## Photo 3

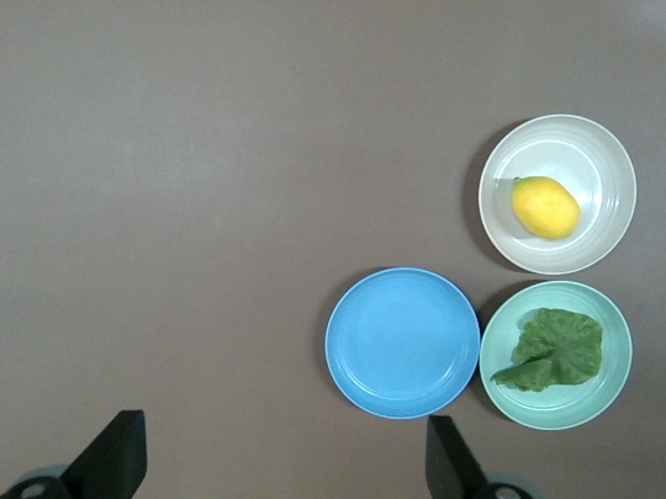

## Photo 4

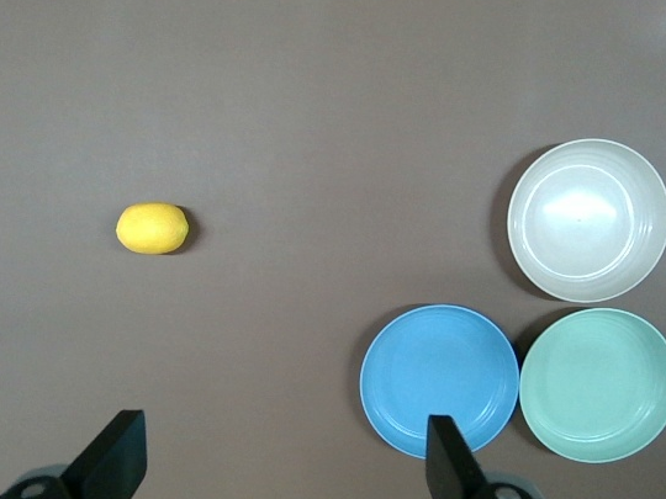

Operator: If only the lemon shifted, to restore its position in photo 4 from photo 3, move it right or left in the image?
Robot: Left
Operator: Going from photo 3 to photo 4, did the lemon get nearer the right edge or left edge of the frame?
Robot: Left edge
